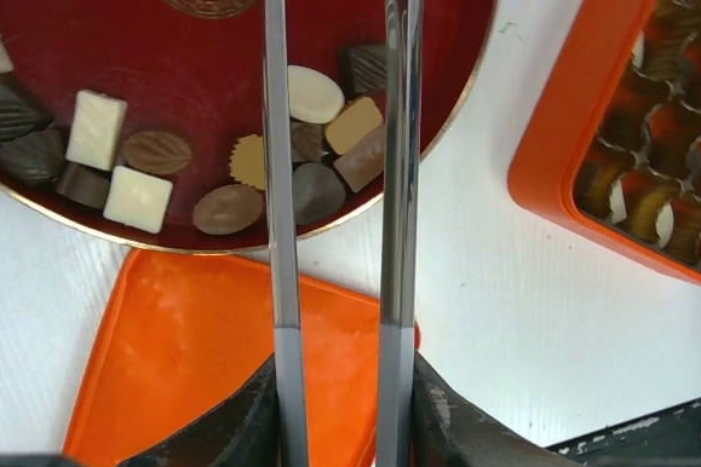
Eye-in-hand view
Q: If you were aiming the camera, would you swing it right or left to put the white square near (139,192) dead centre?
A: left
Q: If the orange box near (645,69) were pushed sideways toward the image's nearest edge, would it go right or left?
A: right
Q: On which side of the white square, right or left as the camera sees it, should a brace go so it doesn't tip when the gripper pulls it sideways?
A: right
